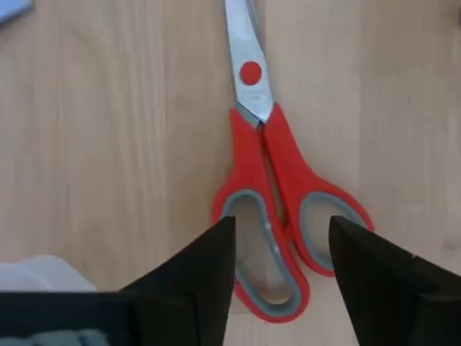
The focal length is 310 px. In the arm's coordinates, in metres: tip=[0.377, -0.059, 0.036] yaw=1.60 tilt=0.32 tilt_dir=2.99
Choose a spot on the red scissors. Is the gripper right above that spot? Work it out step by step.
Red scissors: at (270, 206)
Where the gripper would land: (271, 212)
Error right in the image ≈ 0.000 m
Error up in the image ≈ 0.003 m
Image right, in the arm's axes = (cos(yaw), sin(yaw)) = (cos(1.60), sin(1.60)) = (-0.029, 1.000)
Image up, in the arm's axes = (-sin(yaw), cos(yaw)) = (-1.000, -0.029)
Move = error right × image right + error up × image up = 0.000 × (-0.029, 1.000) + 0.003 × (-1.000, -0.029) = (-0.003, 0.000) m
Goal = tip + move = (0.377, -0.059) + (-0.003, 0.000) = (0.374, -0.059) m
Length of the move = √((-0.003)² + 0.000²) = 0.003 m
Lined up (within 0.02 m)? 0.003 < 0.02, so yes
